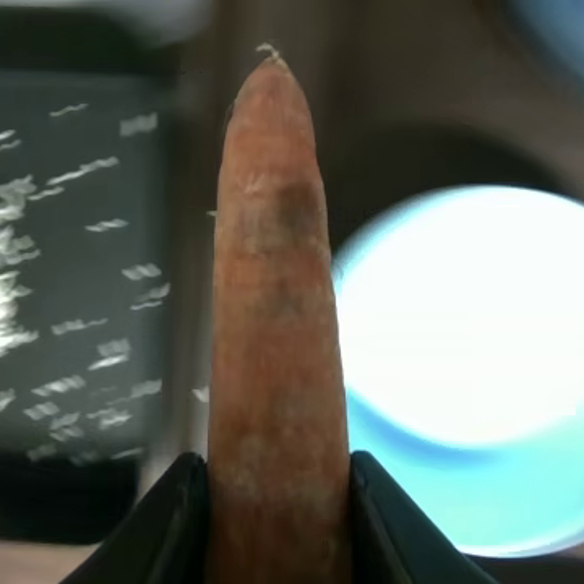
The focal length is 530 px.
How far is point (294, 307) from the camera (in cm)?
8.7
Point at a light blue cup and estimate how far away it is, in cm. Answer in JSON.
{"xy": [518, 346], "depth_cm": 21.2}
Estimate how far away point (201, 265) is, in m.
0.216
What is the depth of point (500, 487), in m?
0.194
